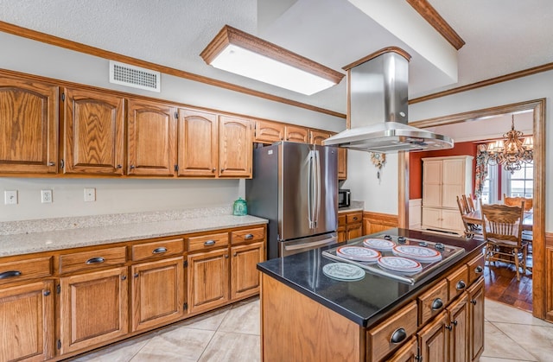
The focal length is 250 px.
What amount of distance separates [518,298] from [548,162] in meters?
1.60

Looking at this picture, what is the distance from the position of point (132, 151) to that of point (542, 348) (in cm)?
388

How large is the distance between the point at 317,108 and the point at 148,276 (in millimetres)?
3143

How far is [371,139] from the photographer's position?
1.64 meters

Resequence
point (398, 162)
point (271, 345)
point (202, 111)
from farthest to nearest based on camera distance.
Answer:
point (398, 162), point (202, 111), point (271, 345)

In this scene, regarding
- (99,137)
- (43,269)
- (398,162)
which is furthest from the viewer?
(398,162)

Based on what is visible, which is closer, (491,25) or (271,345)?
(271,345)

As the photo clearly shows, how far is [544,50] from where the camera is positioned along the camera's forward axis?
221 cm

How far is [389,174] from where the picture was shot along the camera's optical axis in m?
3.78

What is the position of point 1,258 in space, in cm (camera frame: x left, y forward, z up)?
(173, 157, -49)

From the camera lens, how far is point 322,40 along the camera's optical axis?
5.19ft

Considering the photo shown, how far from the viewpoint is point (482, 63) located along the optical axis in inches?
96.0

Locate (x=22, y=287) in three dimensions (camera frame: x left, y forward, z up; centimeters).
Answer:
(167, 164, -70)

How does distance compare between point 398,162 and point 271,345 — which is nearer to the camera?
point 271,345

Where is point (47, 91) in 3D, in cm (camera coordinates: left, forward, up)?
(177, 193, 69)

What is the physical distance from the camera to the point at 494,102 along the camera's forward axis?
9.17 feet

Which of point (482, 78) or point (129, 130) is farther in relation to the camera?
point (482, 78)

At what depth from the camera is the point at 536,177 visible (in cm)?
250

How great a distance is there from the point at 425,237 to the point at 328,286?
1.32m

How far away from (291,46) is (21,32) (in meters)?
2.08

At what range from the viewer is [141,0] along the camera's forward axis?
1.60 m

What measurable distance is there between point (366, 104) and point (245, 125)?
5.22ft

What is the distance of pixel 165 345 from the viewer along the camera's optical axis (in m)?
2.05
